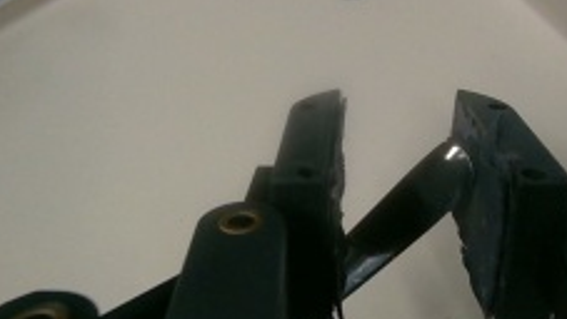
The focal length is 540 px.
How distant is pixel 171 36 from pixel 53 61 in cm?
6.7

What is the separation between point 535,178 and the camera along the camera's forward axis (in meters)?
0.074

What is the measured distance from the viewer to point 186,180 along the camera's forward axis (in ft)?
0.638

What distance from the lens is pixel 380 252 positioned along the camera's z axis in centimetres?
9.5

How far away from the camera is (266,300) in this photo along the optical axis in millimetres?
60

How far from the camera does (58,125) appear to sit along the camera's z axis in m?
0.242

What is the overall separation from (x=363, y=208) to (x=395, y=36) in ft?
0.219

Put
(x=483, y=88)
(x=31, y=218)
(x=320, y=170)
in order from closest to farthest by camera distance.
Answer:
(x=320, y=170) → (x=483, y=88) → (x=31, y=218)

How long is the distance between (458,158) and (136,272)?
122mm

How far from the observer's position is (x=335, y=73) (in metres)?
0.191

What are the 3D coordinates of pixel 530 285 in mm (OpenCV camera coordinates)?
(36, 18, 76)

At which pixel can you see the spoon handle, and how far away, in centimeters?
(418, 195), 9.4 centimeters

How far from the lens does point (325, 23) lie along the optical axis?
20.6 cm

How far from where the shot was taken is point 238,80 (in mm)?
210

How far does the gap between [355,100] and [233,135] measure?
46mm

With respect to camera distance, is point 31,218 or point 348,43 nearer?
point 348,43

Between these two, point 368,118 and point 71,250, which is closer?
point 368,118

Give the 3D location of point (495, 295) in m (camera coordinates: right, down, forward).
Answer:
(0.031, 0.020, 0.079)
